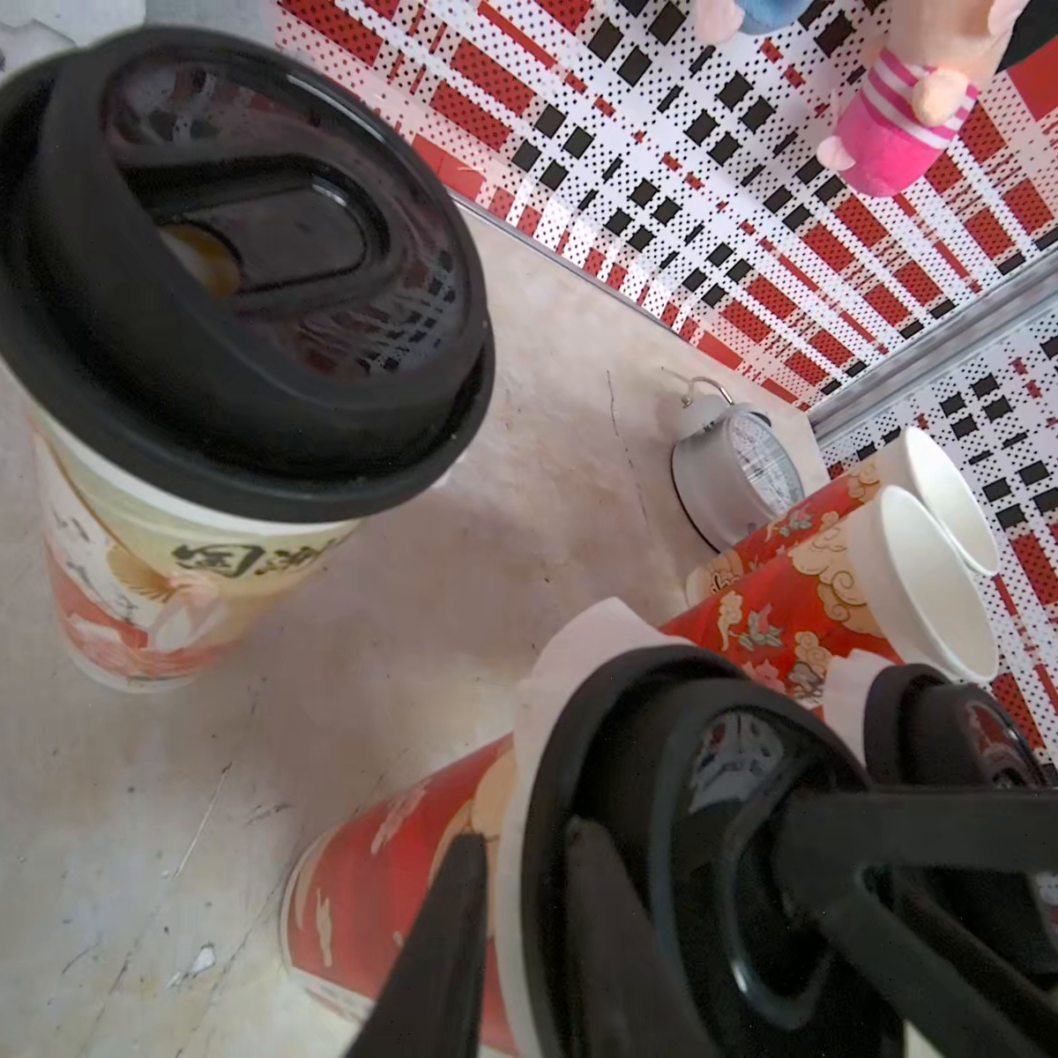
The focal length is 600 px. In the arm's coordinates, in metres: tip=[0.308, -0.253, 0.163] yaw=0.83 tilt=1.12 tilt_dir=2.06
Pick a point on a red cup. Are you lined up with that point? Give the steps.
Red cup: at (374, 878)
Going straight down, the gripper lands at: (522, 858)
Offset right in the image ≈ 0.006 m, ignoring height (the point only appears left of the landing spot because of the viewpoint)
Offset up in the image ≈ -0.001 m
Image right, in the arm's axes = (cos(yaw), sin(yaw)) = (cos(0.83), sin(0.83)) = (0.675, 0.738)
Image up, in the arm's axes = (-sin(yaw), cos(yaw)) = (-0.738, 0.675)
Move = offset right × image right + offset up × image up = 0.006 × (0.675, 0.738) + (-0.001) × (-0.738, 0.675) = (0.005, 0.004) m
Goal = tip + move = (0.308, -0.253) + (0.005, 0.004) = (0.313, -0.249) m
Distance to move = √(0.005² + 0.004²) = 0.006 m
Lined up (within 0.02 m)? 0.006 < 0.02, so yes
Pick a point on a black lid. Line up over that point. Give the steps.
Black lid: at (721, 758)
Going straight down, the gripper lands at: (522, 858)
Offset right in the image ≈ 0.027 m
Offset up in the image ≈ 0.014 m
Image right, in the arm's axes = (cos(yaw), sin(yaw)) = (cos(0.83), sin(0.83)) = (0.675, 0.738)
Image up, in the arm's axes = (-sin(yaw), cos(yaw)) = (-0.738, 0.675)
Move = offset right × image right + offset up × image up = 0.027 × (0.675, 0.738) + 0.014 × (-0.738, 0.675) = (0.008, 0.029) m
Goal = tip + move = (0.308, -0.253) + (0.008, 0.029) = (0.316, -0.224) m
Distance to move = √(0.008² + 0.029²) = 0.030 m
Lined up already (within 0.02 m)? 0.030 ≥ 0.02, so no
